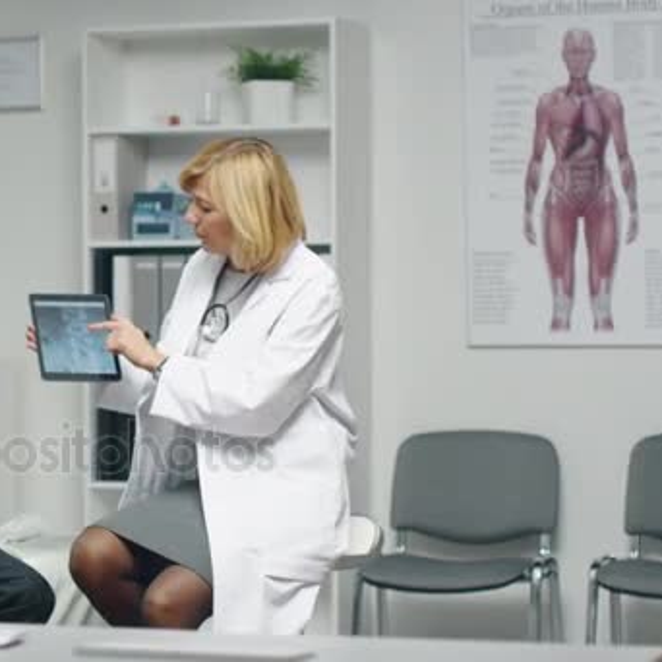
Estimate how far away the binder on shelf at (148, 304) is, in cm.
544.1
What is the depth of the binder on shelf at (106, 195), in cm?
550.0
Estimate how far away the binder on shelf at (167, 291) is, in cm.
541.8
